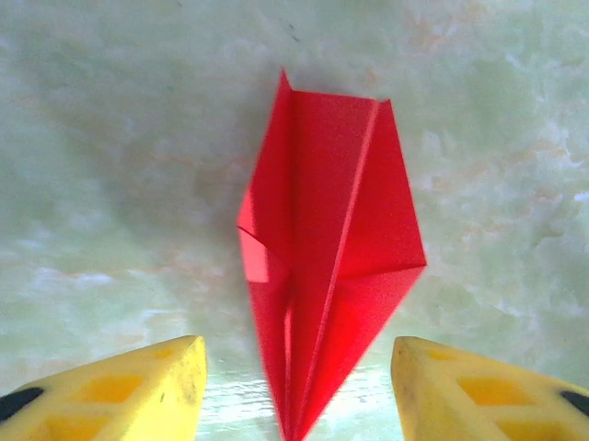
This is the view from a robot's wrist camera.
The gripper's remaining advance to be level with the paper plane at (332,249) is 0.07 m.
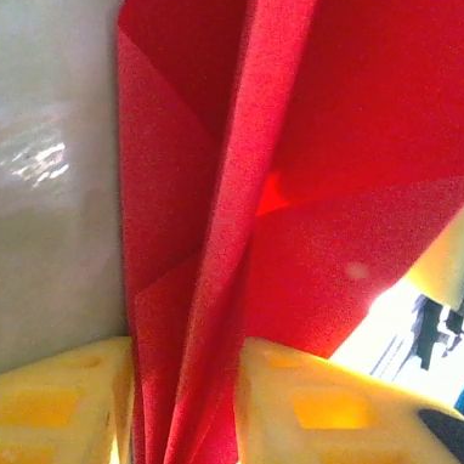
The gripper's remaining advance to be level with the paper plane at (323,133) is 0.01 m.
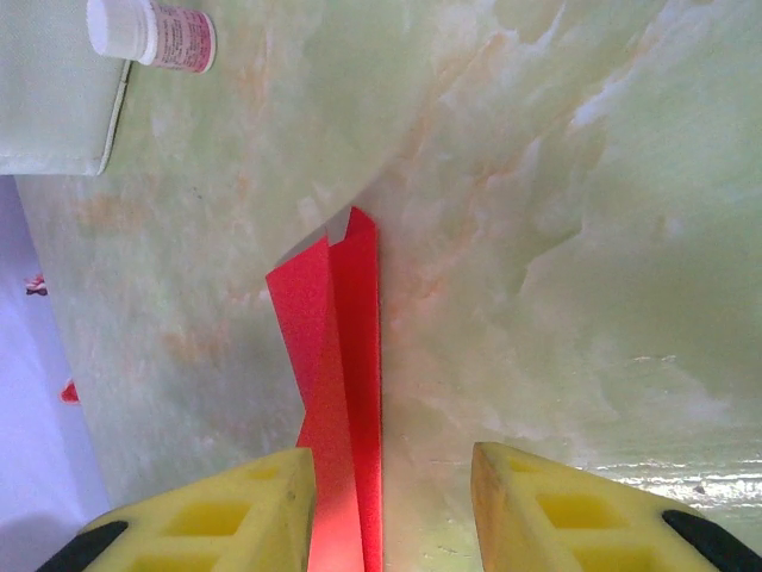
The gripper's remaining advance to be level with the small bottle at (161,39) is 0.18 m.
